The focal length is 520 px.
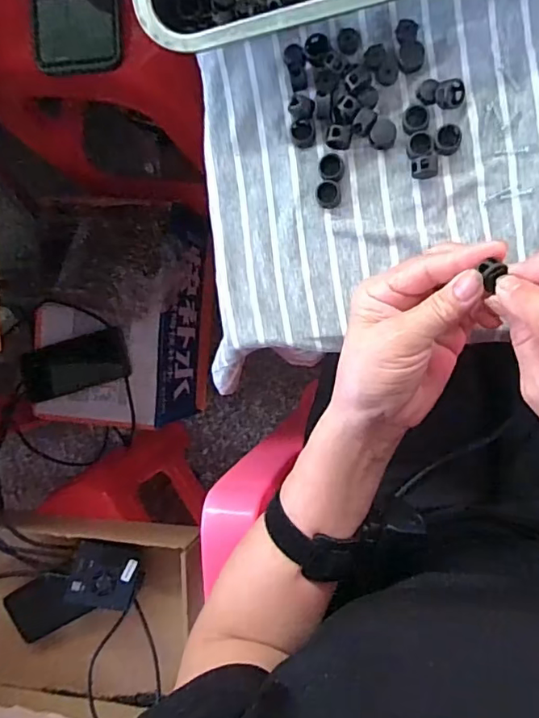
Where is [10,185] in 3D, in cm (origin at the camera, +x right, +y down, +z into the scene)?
(-36.6, -24.4, 76.6)

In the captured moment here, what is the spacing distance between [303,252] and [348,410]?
0.391 feet

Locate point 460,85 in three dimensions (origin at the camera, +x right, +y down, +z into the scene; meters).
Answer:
(0.122, -0.174, 0.336)

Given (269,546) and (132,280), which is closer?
(269,546)

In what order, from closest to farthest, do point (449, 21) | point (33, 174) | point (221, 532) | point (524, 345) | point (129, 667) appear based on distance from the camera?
point (524, 345), point (449, 21), point (221, 532), point (129, 667), point (33, 174)

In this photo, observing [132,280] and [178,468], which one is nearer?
[132,280]

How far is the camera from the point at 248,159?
372mm

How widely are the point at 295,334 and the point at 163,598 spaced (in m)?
0.537

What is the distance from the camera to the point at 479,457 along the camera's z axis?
0.465 m

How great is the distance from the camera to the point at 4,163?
2.476 ft

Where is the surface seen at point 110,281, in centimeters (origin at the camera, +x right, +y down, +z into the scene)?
(-22.5, -11.0, 75.5)

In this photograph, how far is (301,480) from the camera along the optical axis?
34.3cm

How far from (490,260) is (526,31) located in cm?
16.6

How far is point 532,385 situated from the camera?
0.269 m

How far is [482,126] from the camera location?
33.8 centimetres

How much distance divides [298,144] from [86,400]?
0.561 metres

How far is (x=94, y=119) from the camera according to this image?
84.4cm

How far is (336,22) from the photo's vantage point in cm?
35.4

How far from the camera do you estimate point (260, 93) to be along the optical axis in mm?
368

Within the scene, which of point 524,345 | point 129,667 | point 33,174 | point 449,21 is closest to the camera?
point 524,345

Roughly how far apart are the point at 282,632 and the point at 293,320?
0.212 metres

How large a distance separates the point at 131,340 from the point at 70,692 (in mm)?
504
